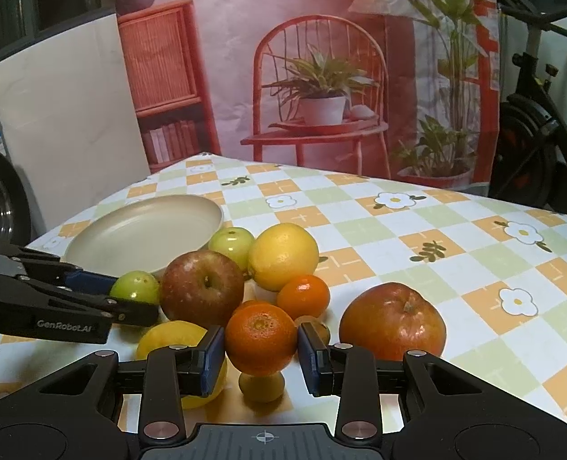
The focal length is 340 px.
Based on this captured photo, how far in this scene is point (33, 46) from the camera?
862 millimetres

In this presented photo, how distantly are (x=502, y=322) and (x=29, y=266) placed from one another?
376 mm

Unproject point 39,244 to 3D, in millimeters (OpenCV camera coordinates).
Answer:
(-380, 16, 426)

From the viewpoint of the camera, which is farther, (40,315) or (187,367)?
(40,315)

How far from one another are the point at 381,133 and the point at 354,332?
0.942 m

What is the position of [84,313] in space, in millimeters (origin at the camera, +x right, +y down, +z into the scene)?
(-112, 46, 163)

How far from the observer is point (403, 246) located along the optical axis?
33.9cm

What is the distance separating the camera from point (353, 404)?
0.066 meters

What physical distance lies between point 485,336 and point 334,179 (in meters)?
0.356

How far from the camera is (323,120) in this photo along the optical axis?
3.150 ft

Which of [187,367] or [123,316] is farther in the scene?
[123,316]

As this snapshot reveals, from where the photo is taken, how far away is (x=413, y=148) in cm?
106.0

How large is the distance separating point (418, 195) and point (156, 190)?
426 mm

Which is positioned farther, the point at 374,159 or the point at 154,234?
the point at 374,159

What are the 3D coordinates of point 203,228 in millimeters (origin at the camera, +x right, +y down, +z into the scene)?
(-95, -3, 390)

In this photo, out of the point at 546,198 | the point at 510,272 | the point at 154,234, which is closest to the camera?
the point at 510,272

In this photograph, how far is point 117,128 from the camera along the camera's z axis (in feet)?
3.602

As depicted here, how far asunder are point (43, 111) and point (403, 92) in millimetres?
1286

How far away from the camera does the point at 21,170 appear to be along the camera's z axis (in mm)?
1051

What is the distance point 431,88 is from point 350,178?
70.5 centimetres

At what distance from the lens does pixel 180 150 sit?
2.964ft

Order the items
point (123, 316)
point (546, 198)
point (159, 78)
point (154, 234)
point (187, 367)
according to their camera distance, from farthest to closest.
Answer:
point (546, 198) > point (159, 78) > point (154, 234) > point (123, 316) > point (187, 367)

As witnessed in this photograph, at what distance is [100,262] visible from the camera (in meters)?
0.350
